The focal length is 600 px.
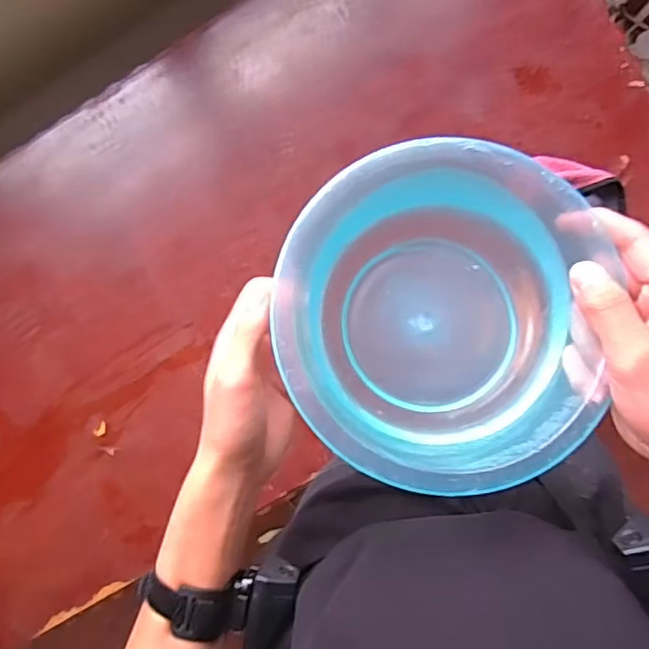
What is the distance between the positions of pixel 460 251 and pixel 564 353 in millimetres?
92

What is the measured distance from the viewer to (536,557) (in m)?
0.367

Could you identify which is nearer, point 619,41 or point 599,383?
point 599,383

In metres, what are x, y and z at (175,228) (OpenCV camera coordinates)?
(-0.200, -0.128, 0.794)

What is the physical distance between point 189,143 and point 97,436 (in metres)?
0.412

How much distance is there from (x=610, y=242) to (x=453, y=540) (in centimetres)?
21.1

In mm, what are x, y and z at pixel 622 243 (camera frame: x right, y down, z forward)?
(167, -46, 347)

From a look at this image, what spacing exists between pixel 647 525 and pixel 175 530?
29.8 cm

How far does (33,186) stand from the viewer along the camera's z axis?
2.571 feet

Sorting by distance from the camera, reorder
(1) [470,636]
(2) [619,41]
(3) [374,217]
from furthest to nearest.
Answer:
(2) [619,41] → (3) [374,217] → (1) [470,636]

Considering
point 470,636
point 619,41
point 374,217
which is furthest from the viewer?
point 619,41

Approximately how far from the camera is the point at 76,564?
834 mm

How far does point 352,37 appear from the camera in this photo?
0.762 m

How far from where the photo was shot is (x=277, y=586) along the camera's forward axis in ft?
1.361

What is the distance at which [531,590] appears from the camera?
346 mm

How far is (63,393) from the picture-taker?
804mm

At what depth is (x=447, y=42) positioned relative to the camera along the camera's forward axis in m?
0.743

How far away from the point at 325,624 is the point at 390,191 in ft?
0.852

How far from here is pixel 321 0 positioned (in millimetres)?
763

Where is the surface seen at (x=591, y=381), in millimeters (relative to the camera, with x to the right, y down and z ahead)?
(152, 33, 348)

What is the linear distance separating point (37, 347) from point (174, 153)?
0.320 m

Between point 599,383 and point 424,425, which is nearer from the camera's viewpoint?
point 599,383
